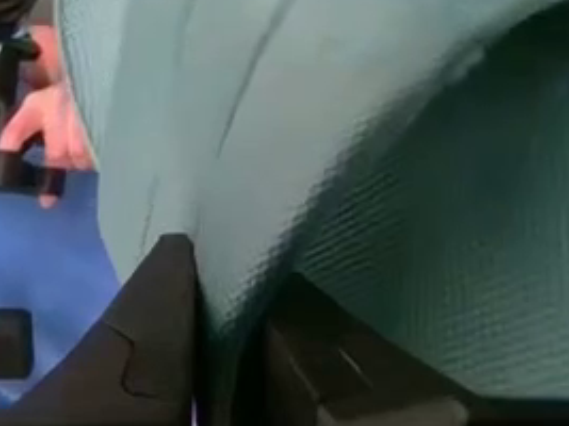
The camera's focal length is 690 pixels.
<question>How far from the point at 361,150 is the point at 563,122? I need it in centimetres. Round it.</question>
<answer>roughly 6 cm</answer>
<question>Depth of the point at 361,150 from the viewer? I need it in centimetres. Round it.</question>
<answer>Roughly 8 cm.</answer>
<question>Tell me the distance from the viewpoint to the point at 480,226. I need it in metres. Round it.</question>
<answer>The camera is 0.14 m from the point at 480,226.</answer>
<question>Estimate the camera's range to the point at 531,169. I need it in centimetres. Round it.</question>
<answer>Approximately 13 cm.</answer>
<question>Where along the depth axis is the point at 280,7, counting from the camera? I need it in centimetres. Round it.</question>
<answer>Around 9 cm.</answer>
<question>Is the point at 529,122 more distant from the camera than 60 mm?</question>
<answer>Yes.</answer>
